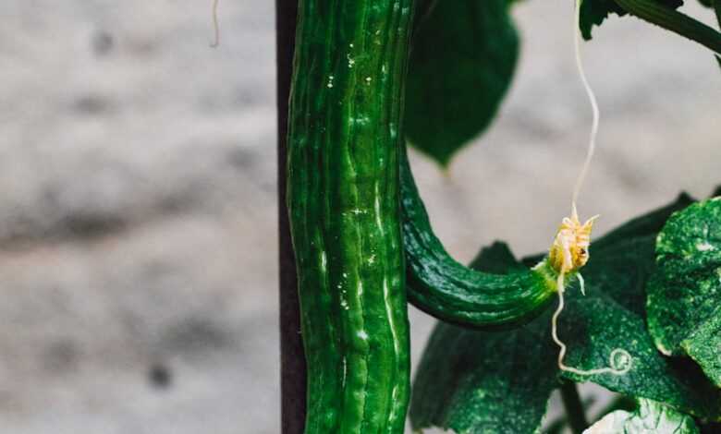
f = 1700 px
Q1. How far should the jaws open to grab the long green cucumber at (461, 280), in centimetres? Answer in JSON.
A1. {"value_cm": 2.3}

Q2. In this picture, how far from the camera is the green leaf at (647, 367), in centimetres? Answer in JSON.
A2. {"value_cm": 70.1}

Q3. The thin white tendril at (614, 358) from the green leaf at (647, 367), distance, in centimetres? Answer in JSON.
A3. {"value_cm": 1.4}

